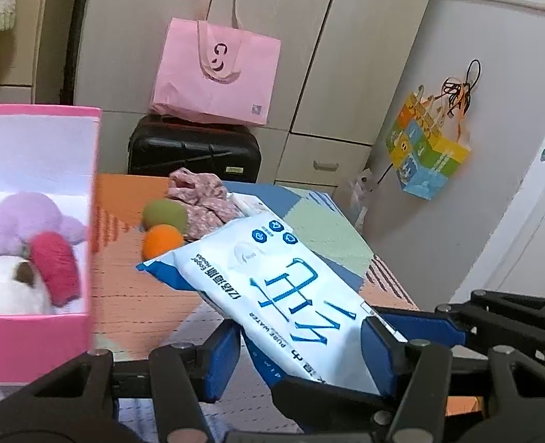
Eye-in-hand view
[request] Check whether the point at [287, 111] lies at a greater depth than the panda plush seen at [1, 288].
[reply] Yes.
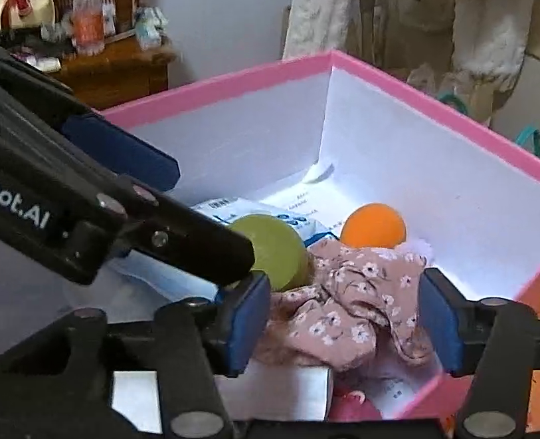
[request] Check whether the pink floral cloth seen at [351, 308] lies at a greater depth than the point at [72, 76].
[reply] No.
